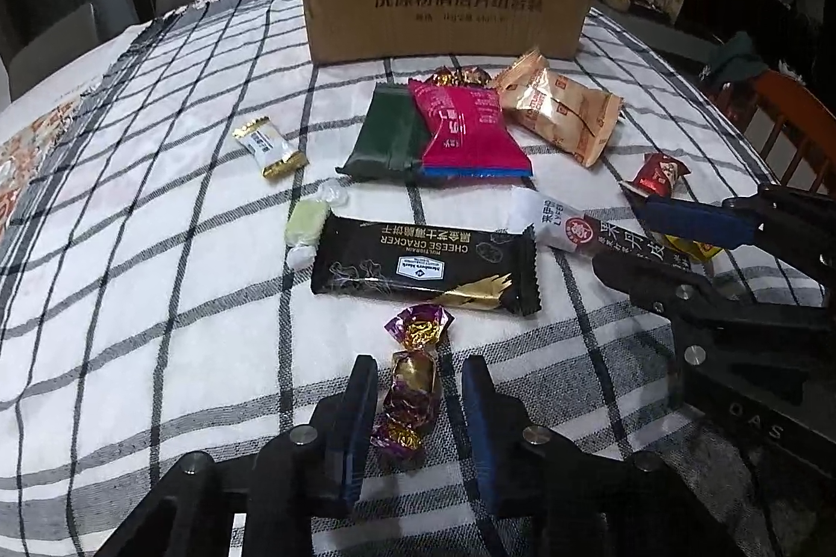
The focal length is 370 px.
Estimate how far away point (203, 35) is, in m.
0.337
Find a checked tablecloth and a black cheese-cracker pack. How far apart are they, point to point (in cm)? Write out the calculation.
Checked tablecloth: pixel (153, 255), depth ≈ 16.0 cm
Black cheese-cracker pack: pixel (423, 265), depth ≈ 14.9 cm
Offset across the image ≈ 14.3 cm
Depth offset = 16.0 - 14.9 = 1.1 cm
Straight-line distance = sqrt(offset across the image^2 + depth offset^2) = sqrt(14.3^2 + 1.1^2) = 14.3 cm
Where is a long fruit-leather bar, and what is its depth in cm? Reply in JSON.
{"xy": [555, 223], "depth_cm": 15.6}
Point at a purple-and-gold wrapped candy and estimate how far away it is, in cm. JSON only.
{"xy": [409, 393], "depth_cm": 11.3}
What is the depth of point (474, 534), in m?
0.103
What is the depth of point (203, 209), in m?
0.176
